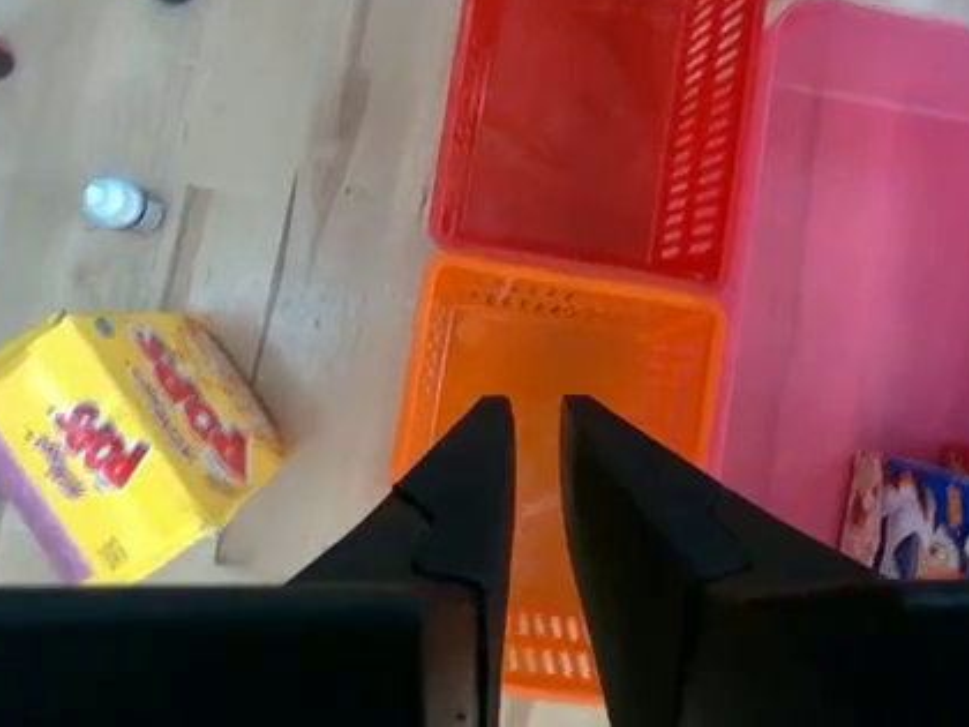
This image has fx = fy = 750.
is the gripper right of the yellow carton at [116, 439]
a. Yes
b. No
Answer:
a. Yes
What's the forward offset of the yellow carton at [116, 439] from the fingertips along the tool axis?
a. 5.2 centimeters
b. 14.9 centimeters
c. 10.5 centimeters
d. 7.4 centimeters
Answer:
d. 7.4 centimeters
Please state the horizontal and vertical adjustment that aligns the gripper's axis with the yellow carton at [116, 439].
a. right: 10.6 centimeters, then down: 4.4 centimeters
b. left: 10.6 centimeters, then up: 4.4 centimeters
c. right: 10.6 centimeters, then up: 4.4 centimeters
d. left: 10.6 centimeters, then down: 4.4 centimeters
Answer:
d. left: 10.6 centimeters, then down: 4.4 centimeters
